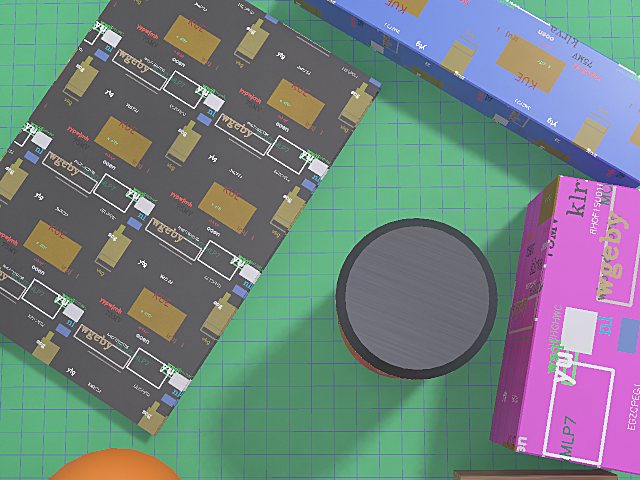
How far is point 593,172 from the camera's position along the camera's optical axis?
522mm

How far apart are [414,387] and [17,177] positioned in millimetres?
236

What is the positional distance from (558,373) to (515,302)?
0.075m

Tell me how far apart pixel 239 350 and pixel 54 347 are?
9.5cm

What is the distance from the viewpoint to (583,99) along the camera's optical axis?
19.75 inches

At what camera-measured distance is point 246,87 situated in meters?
0.534

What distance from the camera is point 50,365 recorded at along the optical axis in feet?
1.696

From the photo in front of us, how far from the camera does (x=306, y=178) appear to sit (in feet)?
1.727

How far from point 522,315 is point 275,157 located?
15.2cm

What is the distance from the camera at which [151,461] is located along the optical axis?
1.557 ft

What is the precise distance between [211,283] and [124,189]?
0.224 ft

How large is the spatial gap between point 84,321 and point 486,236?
215 mm

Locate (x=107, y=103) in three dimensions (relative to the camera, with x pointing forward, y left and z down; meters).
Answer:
(0.535, 0.113, -0.073)

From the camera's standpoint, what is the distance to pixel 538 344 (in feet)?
1.453

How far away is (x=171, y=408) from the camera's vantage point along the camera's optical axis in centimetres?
52.1

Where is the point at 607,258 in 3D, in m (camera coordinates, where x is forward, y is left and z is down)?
(0.447, -0.128, 0.008)

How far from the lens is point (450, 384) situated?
52.0cm

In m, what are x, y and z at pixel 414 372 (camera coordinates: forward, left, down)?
(0.402, -0.038, 0.053)
